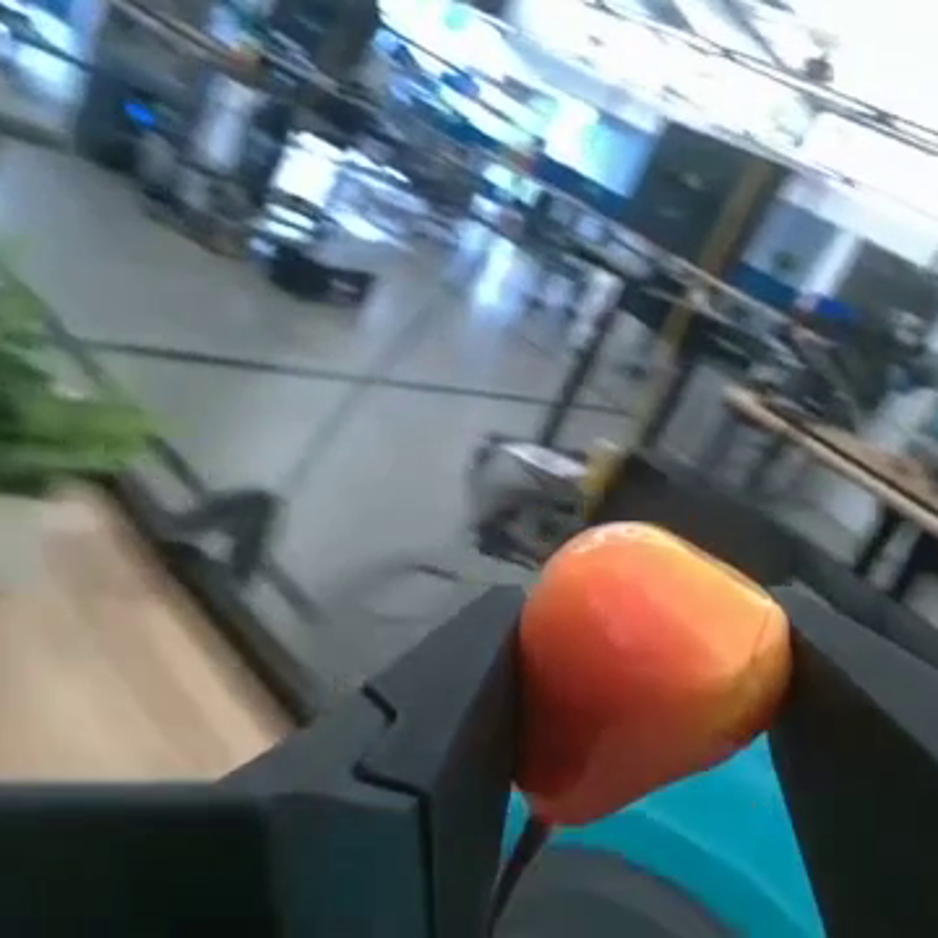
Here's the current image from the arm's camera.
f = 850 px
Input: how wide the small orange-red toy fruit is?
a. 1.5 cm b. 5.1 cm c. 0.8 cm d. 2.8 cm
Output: d
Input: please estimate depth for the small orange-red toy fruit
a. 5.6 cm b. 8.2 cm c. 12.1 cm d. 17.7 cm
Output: b
